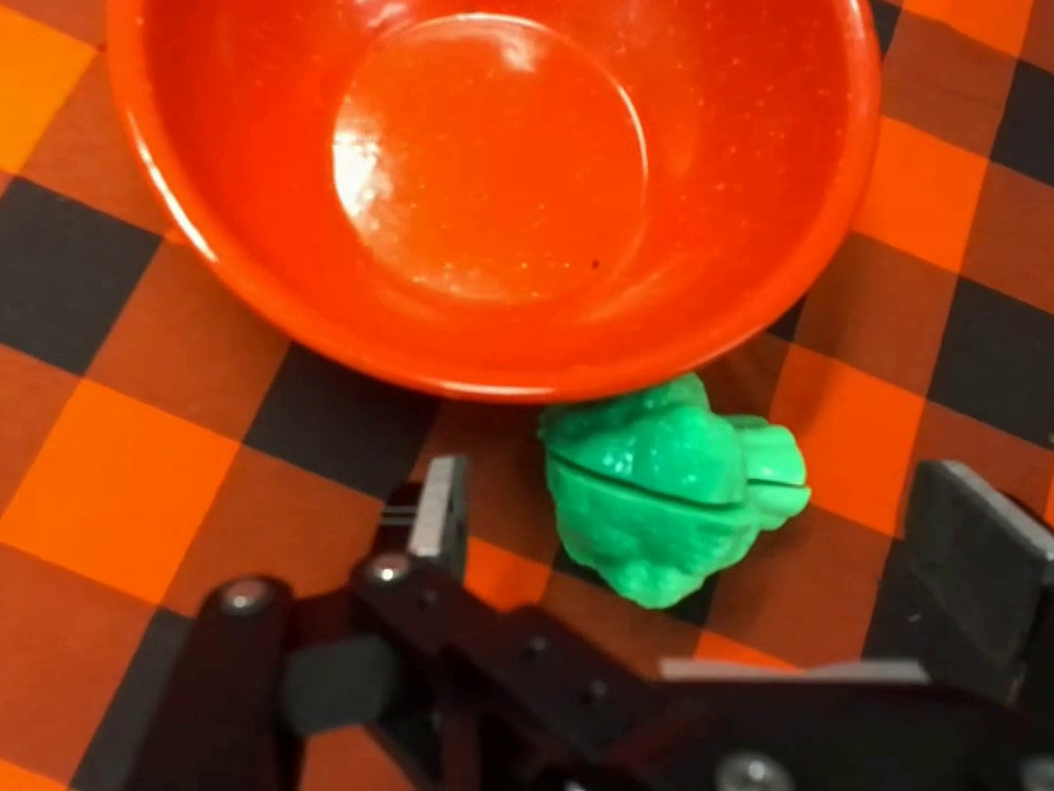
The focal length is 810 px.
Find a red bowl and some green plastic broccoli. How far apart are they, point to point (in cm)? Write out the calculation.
Red bowl: pixel (518, 193), depth ≈ 22.0 cm
Green plastic broccoli: pixel (675, 479), depth ≈ 15.7 cm
Gap in the image plane ≈ 7.8 cm
Depth gap = 22.0 - 15.7 = 6.3 cm
Total distance = √(gap in the image plane² + depth gap²) = √(7.8² + 6.3²) = 10.0 cm
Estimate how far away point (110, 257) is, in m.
0.204
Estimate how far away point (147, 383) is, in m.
0.198
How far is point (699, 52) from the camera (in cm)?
21.7
